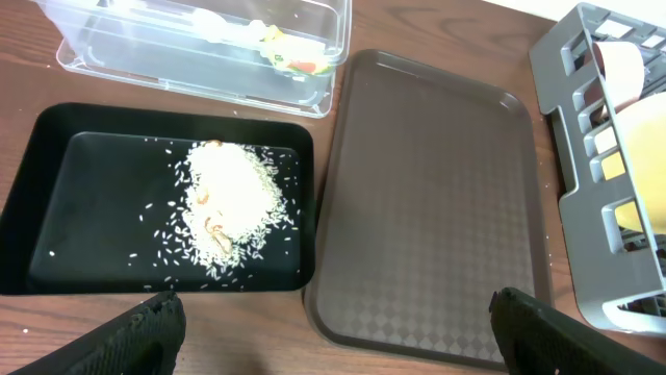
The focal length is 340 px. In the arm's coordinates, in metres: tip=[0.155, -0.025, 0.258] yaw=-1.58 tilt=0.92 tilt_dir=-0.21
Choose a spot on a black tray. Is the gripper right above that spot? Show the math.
Black tray: pixel (96, 172)
Going straight down, the gripper lands at: (264, 333)
Error right in the image ≈ -0.189 m
Error up in the image ≈ 0.150 m
Image right, in the arm's axes = (cos(yaw), sin(yaw)) = (cos(-1.58), sin(-1.58)) = (-0.009, -1.000)
Image up, in the arm's axes = (-sin(yaw), cos(yaw)) = (1.000, -0.009)
Move = error right * image right + error up * image up = -0.189 * (-0.009, -1.000) + 0.150 * (1.000, -0.009) = (0.152, 0.188) m
New position = tip + move = (0.155, -0.025) + (0.152, 0.188) = (0.307, 0.163) m
Distance to move = sqrt(0.152^2 + 0.188^2) = 0.242 m
Lined up (within 0.02 m)? 0.242 >= 0.02, so no
